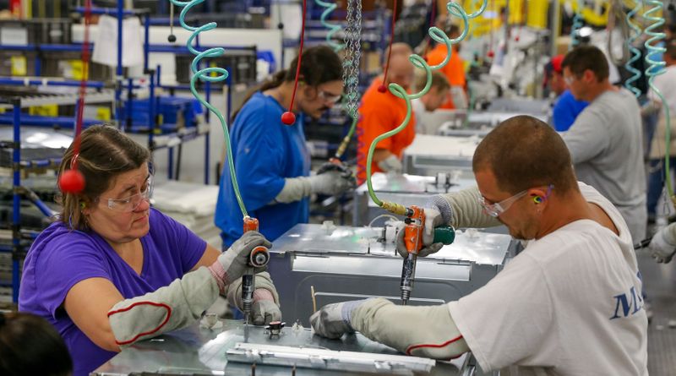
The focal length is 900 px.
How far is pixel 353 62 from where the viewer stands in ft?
8.20

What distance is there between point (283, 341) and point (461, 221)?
88cm

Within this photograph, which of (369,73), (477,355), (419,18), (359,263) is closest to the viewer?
(477,355)

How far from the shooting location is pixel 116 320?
2061 millimetres

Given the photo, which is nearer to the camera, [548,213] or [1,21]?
[548,213]

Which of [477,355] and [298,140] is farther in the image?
[298,140]

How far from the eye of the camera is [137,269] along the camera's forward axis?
243 cm

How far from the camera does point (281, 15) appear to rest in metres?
9.20

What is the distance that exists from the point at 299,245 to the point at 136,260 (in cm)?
66

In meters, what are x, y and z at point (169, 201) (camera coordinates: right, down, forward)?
(-1.07, 0.09, 5.68)

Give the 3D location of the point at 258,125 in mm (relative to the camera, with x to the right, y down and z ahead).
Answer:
(-318, -252, 3609)

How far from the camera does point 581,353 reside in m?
1.92

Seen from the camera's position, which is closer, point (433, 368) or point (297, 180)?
point (433, 368)

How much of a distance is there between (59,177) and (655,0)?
3.01m

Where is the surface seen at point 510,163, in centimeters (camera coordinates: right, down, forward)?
(38, -5, 198)

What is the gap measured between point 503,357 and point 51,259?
1.11 m

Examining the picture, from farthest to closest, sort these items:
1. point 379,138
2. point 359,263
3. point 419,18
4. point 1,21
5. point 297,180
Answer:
point 419,18 > point 1,21 > point 297,180 > point 359,263 > point 379,138

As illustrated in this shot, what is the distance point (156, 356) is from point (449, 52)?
3.85 feet

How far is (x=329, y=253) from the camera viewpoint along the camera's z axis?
9.31 feet

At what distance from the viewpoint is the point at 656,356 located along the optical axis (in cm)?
505

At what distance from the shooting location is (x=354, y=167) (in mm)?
6449

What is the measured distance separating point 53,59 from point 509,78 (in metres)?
4.42

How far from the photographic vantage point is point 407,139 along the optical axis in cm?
569
